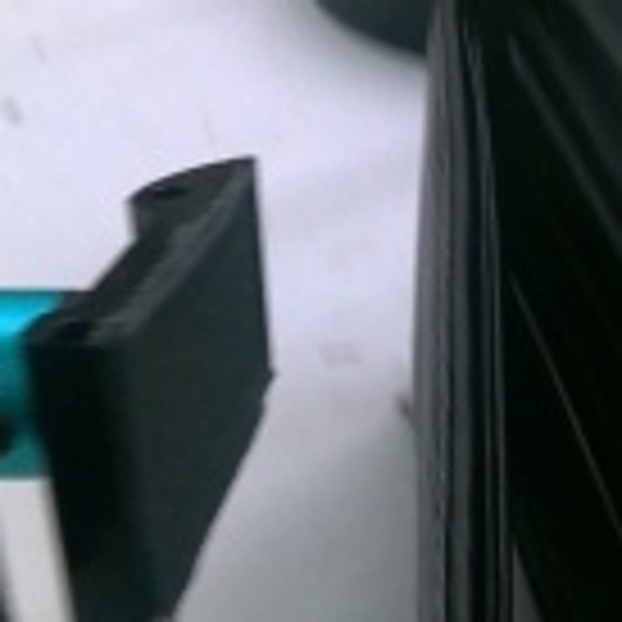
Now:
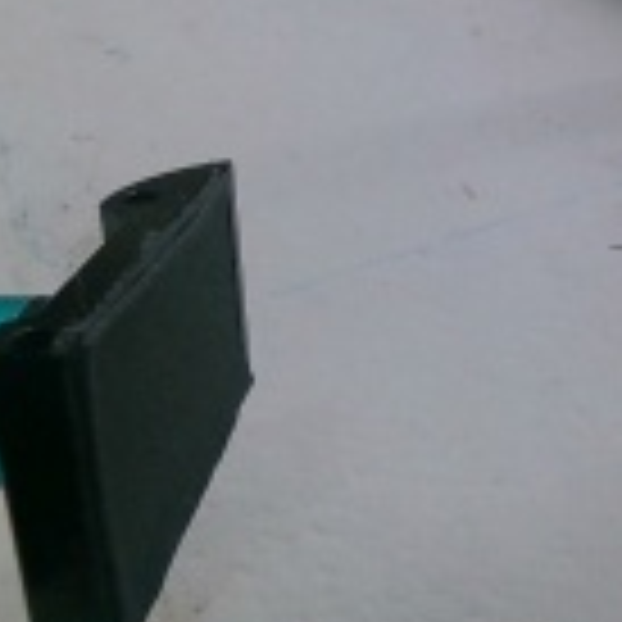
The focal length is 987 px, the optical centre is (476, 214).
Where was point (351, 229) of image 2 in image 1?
hidden
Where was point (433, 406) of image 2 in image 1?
hidden
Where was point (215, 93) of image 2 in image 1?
out of view
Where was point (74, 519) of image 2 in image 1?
on the gripper
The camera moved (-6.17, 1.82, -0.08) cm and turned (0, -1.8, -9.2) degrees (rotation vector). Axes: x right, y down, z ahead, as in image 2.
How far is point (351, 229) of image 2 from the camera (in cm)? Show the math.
Match in image 1: hidden, so can't triangulate
Depth by eye: about 20.8 cm
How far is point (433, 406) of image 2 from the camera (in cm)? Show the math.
Match in image 1: hidden, so can't triangulate
Depth by eye: about 17.6 cm
